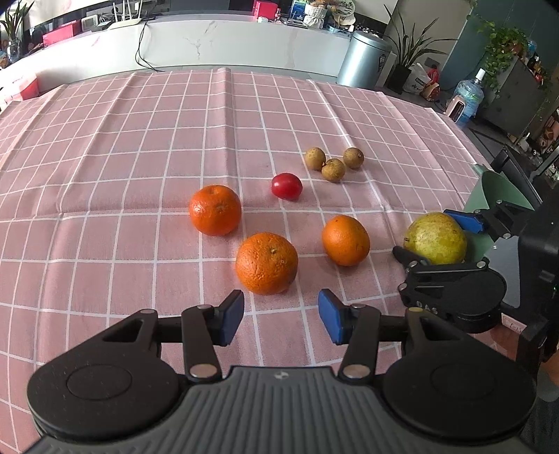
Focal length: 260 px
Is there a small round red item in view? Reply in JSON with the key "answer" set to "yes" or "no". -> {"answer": "yes"}
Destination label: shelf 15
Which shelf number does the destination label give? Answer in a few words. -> Shelf 15
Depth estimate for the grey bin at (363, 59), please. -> 1234 millimetres.
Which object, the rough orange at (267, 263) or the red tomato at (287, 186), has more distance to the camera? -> The red tomato.
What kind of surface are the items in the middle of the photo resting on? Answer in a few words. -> A pink striped cloth
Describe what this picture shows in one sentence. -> Several orange fruits, a small round red item and three small brownish round items sit on a pink striped cloth, with black gripper parts in the foreground.
